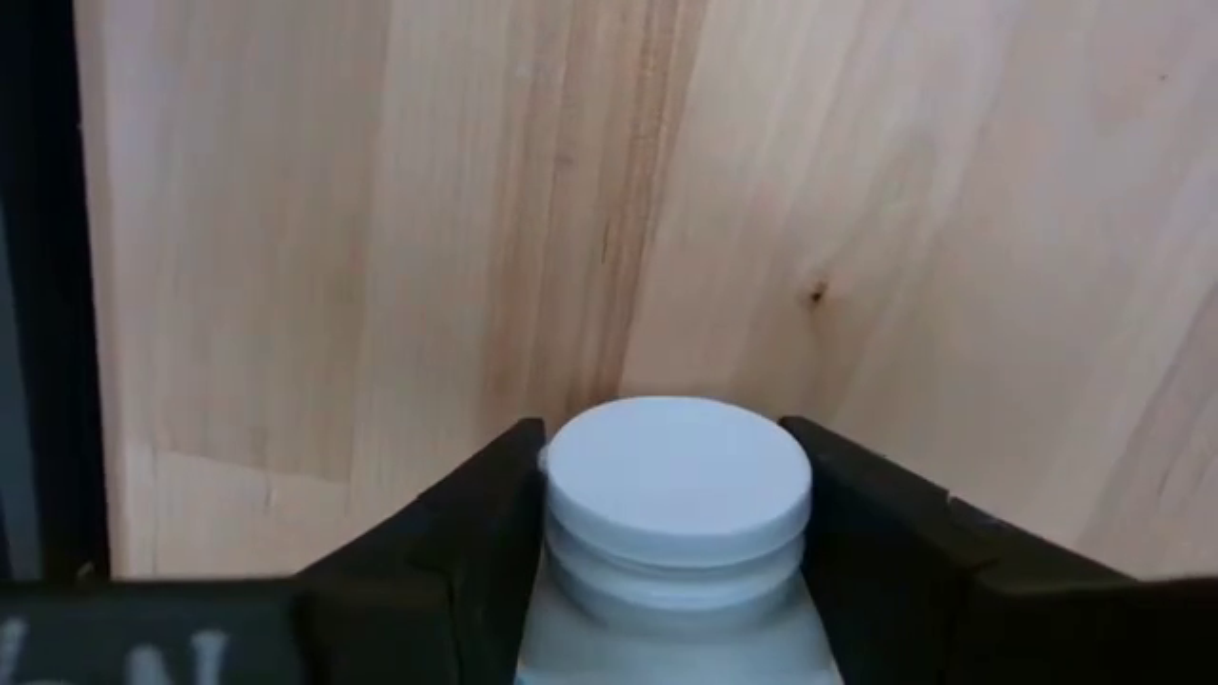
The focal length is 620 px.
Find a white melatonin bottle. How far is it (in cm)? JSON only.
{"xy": [670, 596], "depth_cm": 7.6}
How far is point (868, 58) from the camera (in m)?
0.09
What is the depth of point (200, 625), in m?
0.03
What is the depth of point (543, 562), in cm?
8.7
